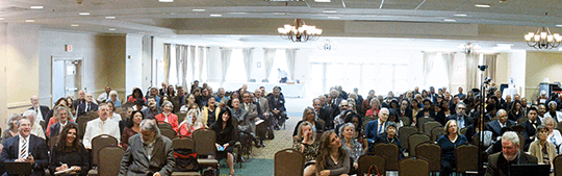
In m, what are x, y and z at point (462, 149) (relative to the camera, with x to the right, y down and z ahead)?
(2.25, 0.76, 7.78)

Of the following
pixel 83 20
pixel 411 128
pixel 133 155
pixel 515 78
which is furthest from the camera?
pixel 515 78

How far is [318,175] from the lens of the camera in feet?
22.3

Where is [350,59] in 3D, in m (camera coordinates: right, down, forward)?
(3.57, -1.45, 33.05)

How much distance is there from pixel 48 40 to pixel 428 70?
19.7 metres

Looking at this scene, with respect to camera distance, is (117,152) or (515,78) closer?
(117,152)

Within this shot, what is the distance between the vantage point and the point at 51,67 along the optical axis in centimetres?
1857

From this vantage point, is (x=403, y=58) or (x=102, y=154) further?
(x=403, y=58)

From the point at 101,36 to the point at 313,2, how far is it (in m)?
13.3

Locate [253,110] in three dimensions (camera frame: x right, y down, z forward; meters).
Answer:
(-0.57, 0.49, 13.95)

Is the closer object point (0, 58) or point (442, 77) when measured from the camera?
point (0, 58)

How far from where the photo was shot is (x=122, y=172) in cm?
720

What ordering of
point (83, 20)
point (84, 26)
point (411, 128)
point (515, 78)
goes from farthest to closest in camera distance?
1. point (515, 78)
2. point (84, 26)
3. point (83, 20)
4. point (411, 128)

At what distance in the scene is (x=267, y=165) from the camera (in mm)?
11327

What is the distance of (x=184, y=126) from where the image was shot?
1058cm

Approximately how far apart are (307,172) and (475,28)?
1019 cm

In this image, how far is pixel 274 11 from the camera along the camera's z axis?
35.9 ft

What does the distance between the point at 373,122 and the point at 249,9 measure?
8.97 ft

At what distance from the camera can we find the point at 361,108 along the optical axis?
14.3 meters

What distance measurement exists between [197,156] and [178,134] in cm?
119

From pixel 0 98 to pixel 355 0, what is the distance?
9.62 m

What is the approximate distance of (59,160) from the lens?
7578 millimetres

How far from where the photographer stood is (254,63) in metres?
32.3
